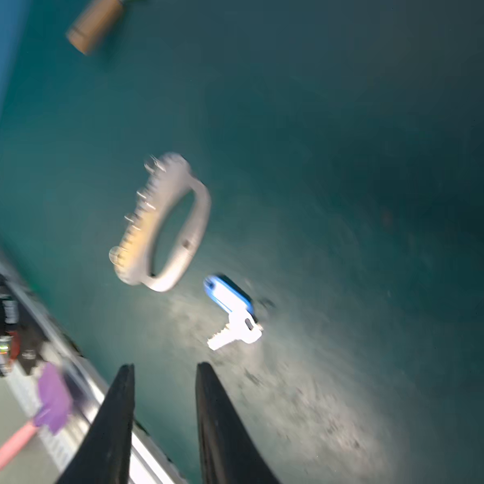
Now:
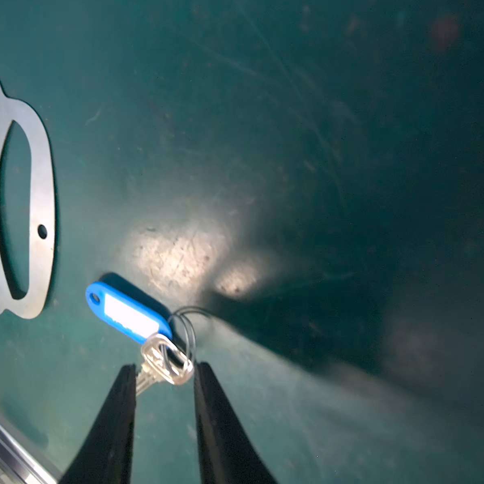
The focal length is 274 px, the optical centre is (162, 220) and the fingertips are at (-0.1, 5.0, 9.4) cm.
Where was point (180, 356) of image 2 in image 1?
[252, 324]
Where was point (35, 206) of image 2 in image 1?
[185, 231]
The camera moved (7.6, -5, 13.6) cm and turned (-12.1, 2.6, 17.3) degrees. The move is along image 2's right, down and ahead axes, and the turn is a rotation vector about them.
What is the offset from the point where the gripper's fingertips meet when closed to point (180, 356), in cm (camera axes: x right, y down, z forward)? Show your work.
In image 1: (252, 324)
Lens distortion: small
Without the rotation = (252, 324) rotated by (12.1, -2.6, -17.3) degrees = (252, 234)
Disparity in y = 234 − 356 = -122 px
Pixels from centre = 234 − 220 = 14 px
Depth = (focal length × move down − pixels from centre × move ahead) ÷ disparity = (274 × (-5) − 14 × 13.6) ÷ (-122) = (-1370 − 190.4) ÷ (-122) = -1560.4 ÷ (-122) = 12.8 cm
Right of the camera ≈ 0.8 cm
Down from the camera ≈ 6.0 cm
Offset = (right, down, depth) − fingertips = (0.8, 6.0, 12.8) − (-0.1, 5.0, 9.4) = (0.9, 1.0, 3.4) cm
Between the fingers? no
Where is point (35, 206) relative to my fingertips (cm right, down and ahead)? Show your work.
In image 1: (185, 231)
Lens distortion: small
Without the rotation = (185, 231) rotated by (12.1, -2.6, -17.3) degrees = (166, 168)
Disparity in x = 166 − 35 = 131 px
Pixels from centre = 166 − 162 = 4 px
Depth = (focal length × move right − pixels from centre × move ahead) ÷ disparity = (274 × 7.6 − 4 × 13.6) ÷ 131 = (2082.4 − 54.4) ÷ 131 = 2028 ÷ 131 = 15.5 cm
Right of the camera = (x − centre x) × depth ÷ focal length = (35 − 162) × 15.5 ÷ 274 = -7.2 cm
Down from the camera = (y − centre y) × depth ÷ focal length = (206 − 220) × 15.5 ÷ 274 = -0.8 cm
Offset = (right, down, depth) − fingertips = (-7.2, -0.8, 15.5) − (-0.1, 5.0, 9.4) = (-7.1, -5.8, 6.1) cm
Between the fingers? no
